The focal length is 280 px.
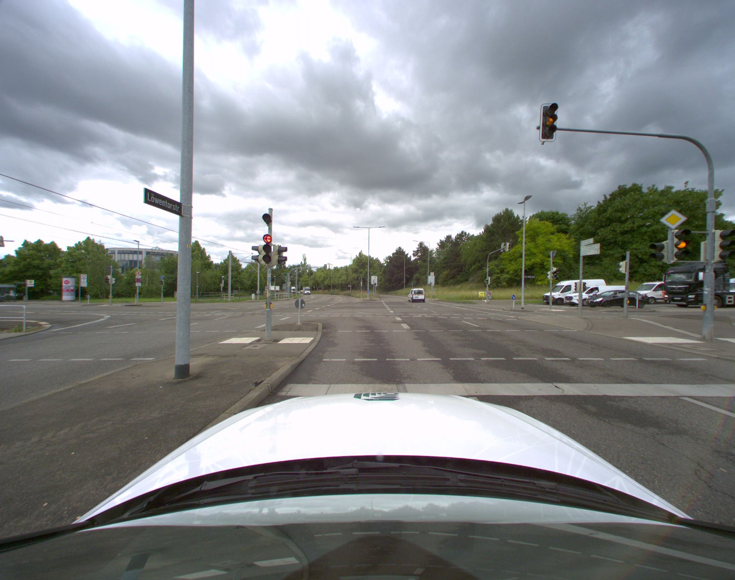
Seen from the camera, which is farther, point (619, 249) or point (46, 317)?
point (619, 249)

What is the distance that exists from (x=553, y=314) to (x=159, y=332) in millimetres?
19884

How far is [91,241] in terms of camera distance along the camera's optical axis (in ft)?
177

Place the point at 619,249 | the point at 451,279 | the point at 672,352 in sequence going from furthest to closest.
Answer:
1. the point at 451,279
2. the point at 619,249
3. the point at 672,352

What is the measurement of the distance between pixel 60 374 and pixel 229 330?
559 cm

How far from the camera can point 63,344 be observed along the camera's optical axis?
8021mm

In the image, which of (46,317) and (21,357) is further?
(46,317)

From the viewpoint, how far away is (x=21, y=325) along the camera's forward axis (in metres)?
12.9

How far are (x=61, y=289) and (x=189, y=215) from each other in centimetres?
7262

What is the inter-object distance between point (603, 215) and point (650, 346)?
168ft

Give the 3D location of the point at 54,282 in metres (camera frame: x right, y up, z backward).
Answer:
(-58.45, 1.12, -50.49)

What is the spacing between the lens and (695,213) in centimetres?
3964

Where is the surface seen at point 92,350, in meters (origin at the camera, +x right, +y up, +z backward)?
(-7.35, -1.61, -7.23)

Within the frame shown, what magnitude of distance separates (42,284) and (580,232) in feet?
342

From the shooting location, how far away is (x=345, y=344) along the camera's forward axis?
7.67 meters

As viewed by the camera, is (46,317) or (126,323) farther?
(46,317)

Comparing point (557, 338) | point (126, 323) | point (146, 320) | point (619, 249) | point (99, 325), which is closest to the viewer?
point (557, 338)

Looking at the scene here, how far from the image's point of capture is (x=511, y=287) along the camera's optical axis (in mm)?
48401

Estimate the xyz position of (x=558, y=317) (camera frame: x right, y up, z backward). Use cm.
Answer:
(961, -147, -1420)

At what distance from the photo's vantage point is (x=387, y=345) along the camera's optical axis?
25.0 ft

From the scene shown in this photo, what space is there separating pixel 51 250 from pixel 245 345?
255ft

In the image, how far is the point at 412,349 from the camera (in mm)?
7017

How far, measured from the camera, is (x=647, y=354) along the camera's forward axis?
6.33m
